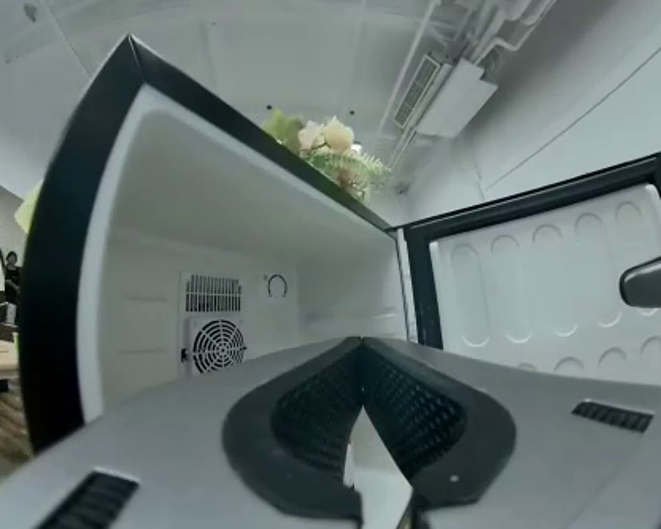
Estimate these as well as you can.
does the camera sit more than 30 inches from the round fan grille @ (216, 343)
Answer yes or no.
=> No.
The surface at (393, 42) is how far from the round fan grille @ (216, 343) in inches?
=> About 111.6 inches.
Which one's nearer, the surface at (388, 137) or the surface at (455, 286)?
=> The surface at (455, 286).
distance from the surface at (455, 286) to the surface at (533, 80) in inches?
=> About 98.8 inches.
How much deeper does the surface at (533, 80) sit in the image than the surface at (585, 183) in inches?
=> About 42.9 inches.
How much distance separates the camera from the surface at (258, 337) in inches?
=> About 15.1 inches.
